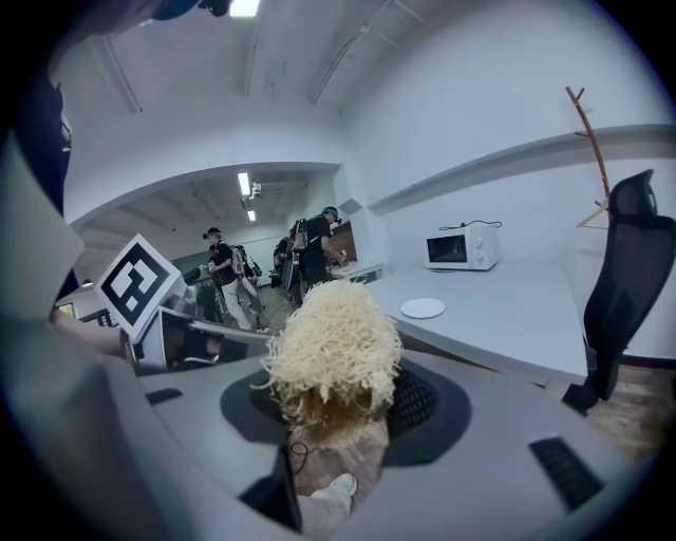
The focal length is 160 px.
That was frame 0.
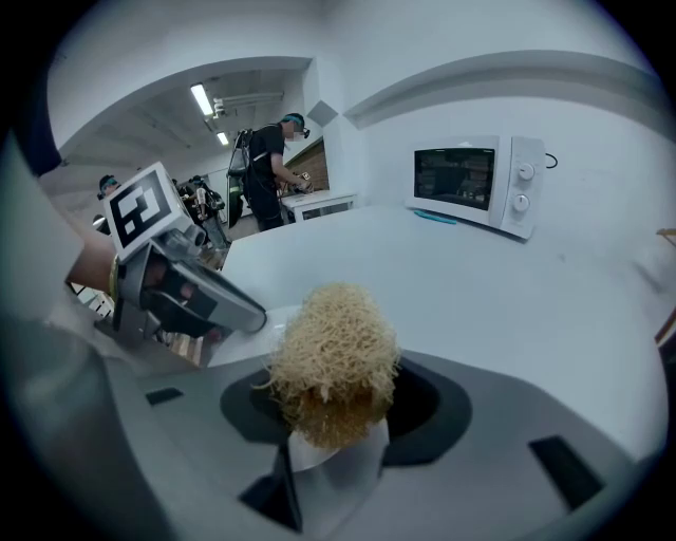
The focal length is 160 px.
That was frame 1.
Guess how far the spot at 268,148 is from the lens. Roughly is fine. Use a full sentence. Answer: From the lens, the spot at 268,148 is about 0.9 metres away.
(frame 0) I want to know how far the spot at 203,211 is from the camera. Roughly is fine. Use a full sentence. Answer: Measured from the camera, the spot at 203,211 is 4.2 metres away.
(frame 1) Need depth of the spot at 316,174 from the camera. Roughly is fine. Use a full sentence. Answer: Relative to the camera, the spot at 316,174 sits at a depth of 2.2 metres.
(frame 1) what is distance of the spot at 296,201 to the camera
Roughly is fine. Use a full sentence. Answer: Relative to the camera, the spot at 296,201 sits at a depth of 1.1 metres.
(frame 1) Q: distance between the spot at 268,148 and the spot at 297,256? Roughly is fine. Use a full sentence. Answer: The spot at 268,148 and the spot at 297,256 are 1.2 metres apart.
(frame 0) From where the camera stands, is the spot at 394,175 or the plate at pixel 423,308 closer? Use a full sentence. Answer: Out of the spot at 394,175 and the plate at pixel 423,308, closest to the camera is the plate at pixel 423,308.
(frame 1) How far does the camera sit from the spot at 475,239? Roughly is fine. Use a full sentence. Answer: The distance between the lens and the spot at 475,239 is 0.3 metres.
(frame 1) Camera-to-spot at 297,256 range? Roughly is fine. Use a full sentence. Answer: The spot at 297,256 lies at roughly 0.3 metres from the camera.
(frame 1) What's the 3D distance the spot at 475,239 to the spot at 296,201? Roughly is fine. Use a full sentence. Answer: Going straight from the spot at 475,239 to the spot at 296,201 covers 1.1 metres.
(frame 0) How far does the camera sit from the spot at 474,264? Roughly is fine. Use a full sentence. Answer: The camera is separated from the spot at 474,264 by 0.7 metres.
